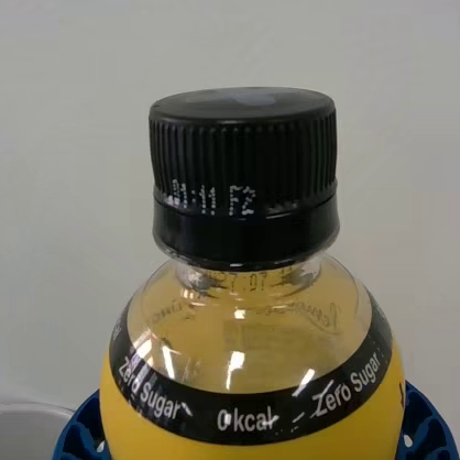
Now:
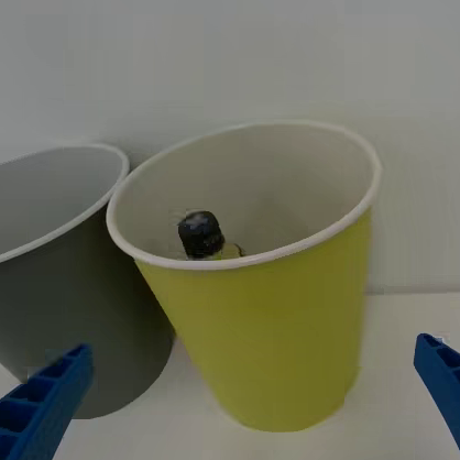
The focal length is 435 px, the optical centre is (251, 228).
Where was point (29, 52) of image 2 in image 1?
[10, 294]
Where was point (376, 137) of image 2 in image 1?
out of view
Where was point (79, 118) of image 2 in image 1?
[71, 380]
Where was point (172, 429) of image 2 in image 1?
out of view
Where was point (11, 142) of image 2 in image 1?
out of view
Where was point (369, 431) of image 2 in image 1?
out of view
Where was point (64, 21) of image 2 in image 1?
[65, 271]
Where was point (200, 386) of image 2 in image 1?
out of view
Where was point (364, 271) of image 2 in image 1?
out of view
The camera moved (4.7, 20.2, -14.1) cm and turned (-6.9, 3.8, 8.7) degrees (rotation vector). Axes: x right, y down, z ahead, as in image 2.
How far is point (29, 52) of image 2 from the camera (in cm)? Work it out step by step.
In image 1: (10, 294)
Lens distortion: small
Without the rotation = (10, 294) rotated by (6.9, -3.8, -8.7) degrees = (-15, 281)
Disparity in y = 281 - 52 = 229 px
Pixels from centre = 281 - 228 = 53 px
Depth = (focal length * move down - pixels from centre * move ahead) / disparity = (435 * 20.2 - 53 * (-14.1)) / 229 = (8787 - (-747.3)) / 229 = 9534.3 / 229 = 41.6 cm
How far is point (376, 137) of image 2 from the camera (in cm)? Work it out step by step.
In image 1: out of view, so can't triangulate
Depth by eye: about 40.9 cm
